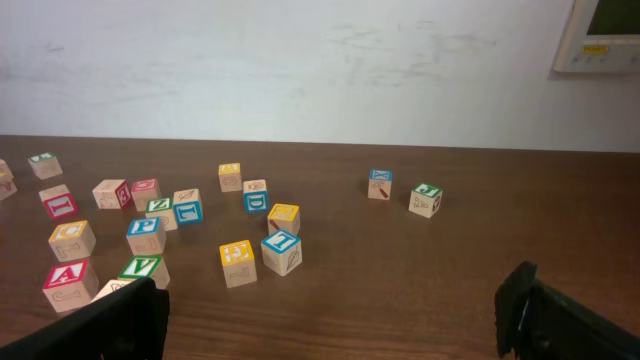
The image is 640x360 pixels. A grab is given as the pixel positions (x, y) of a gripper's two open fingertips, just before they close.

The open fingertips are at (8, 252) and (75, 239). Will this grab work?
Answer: No

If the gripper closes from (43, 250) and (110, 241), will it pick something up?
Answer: Yes

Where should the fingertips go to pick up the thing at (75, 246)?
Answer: [[50, 252], [102, 242]]

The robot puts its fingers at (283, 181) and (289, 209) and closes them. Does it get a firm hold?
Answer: No

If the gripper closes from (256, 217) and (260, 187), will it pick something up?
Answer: Yes

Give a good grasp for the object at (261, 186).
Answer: [[237, 203], [275, 199]]

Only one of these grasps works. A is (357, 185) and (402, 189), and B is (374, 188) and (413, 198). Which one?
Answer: A

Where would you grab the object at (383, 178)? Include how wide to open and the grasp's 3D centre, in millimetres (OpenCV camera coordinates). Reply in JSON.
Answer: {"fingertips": [[359, 193], [401, 189]], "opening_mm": 63, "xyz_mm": [91, 18, 465]}

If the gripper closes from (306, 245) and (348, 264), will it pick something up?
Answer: No

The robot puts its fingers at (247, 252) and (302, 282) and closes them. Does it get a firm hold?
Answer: No

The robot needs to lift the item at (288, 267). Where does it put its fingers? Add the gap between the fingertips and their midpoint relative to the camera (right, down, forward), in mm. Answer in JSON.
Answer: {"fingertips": [[254, 246], [313, 273]], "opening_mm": 79, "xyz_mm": [-37, 86, 348]}

